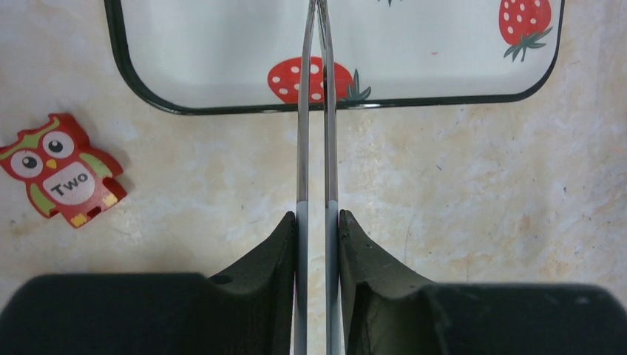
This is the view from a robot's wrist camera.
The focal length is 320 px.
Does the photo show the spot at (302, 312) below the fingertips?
Yes.
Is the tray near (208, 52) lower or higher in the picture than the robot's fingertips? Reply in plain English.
In the picture, the tray near (208, 52) appears higher than the robot's fingertips.
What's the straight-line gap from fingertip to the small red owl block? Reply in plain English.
18.1 cm away.
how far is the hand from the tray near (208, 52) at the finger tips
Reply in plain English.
About 15.8 cm from the tray.
